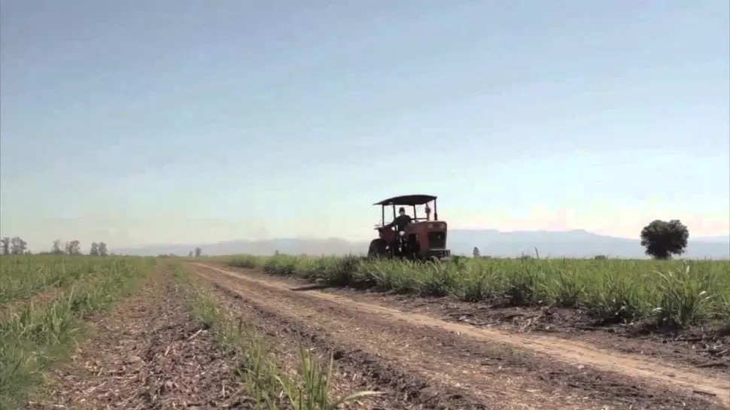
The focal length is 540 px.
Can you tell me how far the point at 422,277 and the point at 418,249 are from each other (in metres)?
3.99

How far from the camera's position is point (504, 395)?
521 centimetres

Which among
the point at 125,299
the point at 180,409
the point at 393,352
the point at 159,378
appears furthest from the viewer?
the point at 125,299

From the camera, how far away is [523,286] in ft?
36.8

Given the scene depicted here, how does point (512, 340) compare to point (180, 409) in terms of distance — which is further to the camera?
point (512, 340)

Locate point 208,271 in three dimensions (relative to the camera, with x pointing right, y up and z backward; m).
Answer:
(-9.60, -4.05, -32.81)

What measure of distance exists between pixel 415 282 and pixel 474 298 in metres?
2.47

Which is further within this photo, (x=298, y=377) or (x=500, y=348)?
(x=500, y=348)

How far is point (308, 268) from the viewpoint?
24.1 meters

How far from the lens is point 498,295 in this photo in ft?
38.6

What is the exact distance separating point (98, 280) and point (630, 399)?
19.7 meters

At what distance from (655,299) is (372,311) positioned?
5.59 meters

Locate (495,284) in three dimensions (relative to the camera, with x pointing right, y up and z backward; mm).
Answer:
(2925, -1787, -12016)

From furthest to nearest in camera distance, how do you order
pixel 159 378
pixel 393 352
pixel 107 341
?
1. pixel 107 341
2. pixel 393 352
3. pixel 159 378

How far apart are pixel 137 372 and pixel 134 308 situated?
23.6 feet

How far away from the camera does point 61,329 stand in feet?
25.7

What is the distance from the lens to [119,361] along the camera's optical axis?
719cm

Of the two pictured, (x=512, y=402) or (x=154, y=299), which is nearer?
(x=512, y=402)

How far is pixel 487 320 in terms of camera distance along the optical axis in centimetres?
993

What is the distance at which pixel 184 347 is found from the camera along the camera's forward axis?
287 inches

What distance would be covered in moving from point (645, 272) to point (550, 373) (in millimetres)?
6807

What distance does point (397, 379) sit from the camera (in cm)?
577

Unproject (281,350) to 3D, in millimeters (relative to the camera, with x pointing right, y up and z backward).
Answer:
(-1158, -2005, -7402)
